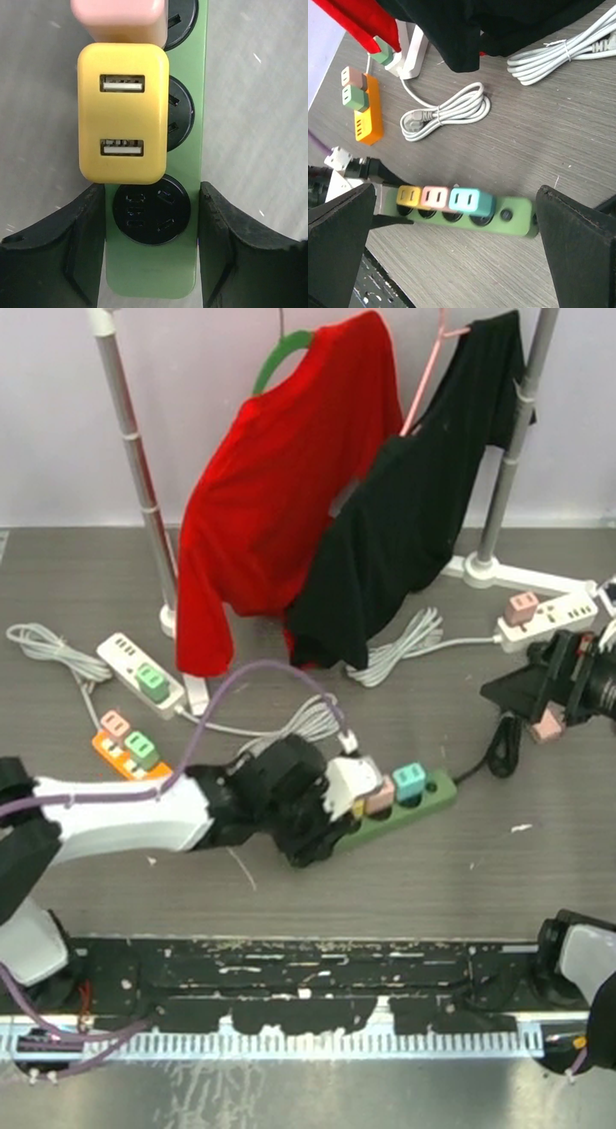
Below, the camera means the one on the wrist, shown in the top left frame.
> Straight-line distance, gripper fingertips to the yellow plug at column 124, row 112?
Approximately 0.074 m
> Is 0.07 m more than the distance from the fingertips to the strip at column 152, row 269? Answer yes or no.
Yes
